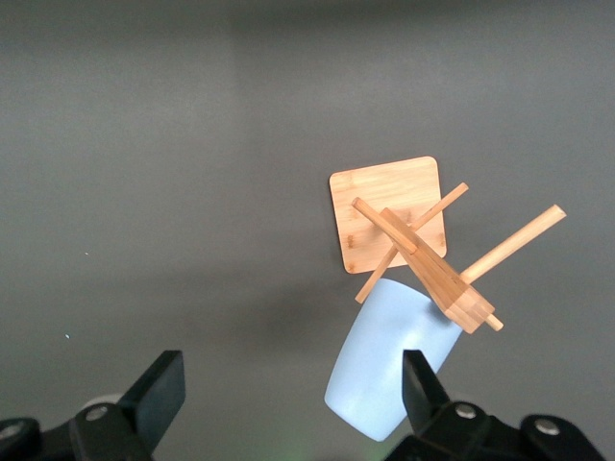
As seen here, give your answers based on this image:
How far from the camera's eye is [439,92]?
0.540 metres

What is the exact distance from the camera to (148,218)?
1.925 ft

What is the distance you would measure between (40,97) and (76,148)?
86 millimetres

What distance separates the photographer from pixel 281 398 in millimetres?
653

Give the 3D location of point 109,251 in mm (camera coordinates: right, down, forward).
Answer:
(-326, 31, 599)

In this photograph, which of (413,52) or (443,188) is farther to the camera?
(443,188)

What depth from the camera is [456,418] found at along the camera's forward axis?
10.1cm

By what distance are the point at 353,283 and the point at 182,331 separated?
11.81 inches

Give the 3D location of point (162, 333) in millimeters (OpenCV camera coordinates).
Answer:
(-251, 173, 630)

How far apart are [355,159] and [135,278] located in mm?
404

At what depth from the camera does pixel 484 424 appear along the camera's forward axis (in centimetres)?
9.9

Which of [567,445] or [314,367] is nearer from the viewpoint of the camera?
[567,445]

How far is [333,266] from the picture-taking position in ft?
1.966

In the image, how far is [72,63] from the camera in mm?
538

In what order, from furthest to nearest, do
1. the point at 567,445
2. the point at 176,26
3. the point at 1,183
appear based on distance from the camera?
the point at 1,183 > the point at 176,26 > the point at 567,445

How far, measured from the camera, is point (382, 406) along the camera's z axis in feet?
0.879

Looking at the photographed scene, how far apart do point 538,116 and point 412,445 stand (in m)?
0.599

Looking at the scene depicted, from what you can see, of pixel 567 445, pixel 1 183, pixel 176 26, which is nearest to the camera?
pixel 567 445

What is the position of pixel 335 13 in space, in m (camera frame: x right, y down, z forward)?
(0.036, -0.307, 0.520)

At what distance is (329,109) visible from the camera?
54.7 cm

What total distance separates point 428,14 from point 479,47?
87 millimetres

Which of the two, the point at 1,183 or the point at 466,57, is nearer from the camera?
the point at 466,57

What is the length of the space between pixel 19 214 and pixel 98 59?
0.912 feet
